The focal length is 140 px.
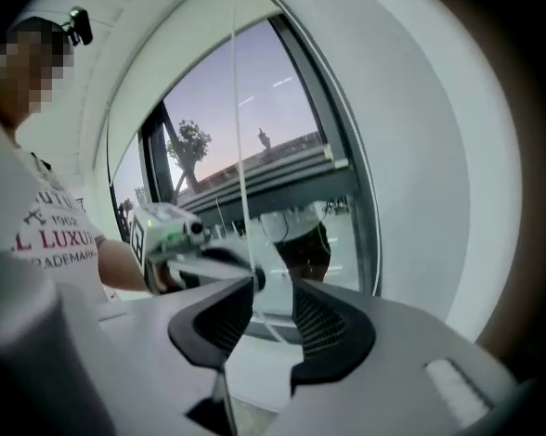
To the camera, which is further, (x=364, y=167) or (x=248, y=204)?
(x=248, y=204)

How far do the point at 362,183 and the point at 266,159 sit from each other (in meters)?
0.27

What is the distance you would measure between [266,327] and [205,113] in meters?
1.00

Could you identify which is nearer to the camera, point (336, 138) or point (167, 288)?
point (167, 288)

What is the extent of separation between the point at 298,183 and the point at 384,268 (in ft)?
1.01

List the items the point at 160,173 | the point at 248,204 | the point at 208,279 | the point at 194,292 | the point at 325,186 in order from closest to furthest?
the point at 194,292 < the point at 208,279 < the point at 325,186 < the point at 248,204 < the point at 160,173

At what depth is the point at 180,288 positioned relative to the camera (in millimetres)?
136

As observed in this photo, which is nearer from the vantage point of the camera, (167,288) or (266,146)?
(167,288)

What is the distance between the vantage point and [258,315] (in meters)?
0.68

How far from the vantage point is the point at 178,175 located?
1.807 feet

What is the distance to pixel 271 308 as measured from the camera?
26.97 inches

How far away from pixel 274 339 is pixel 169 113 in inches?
47.46

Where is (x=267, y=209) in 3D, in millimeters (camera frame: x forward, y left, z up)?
(411, 15, 26)

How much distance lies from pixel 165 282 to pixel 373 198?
39.3cm

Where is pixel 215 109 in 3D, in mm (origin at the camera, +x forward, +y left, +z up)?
(414, 211, 398)

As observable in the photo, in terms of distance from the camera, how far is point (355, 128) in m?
0.24

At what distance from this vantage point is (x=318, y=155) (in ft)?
1.06

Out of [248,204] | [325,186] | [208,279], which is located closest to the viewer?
[208,279]

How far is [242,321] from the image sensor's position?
8.7cm

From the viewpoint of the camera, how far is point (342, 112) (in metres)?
0.25

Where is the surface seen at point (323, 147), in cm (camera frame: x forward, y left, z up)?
(31.3, -12.6, 17.3)

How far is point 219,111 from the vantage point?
411 millimetres

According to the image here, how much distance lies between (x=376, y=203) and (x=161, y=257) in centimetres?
38.0
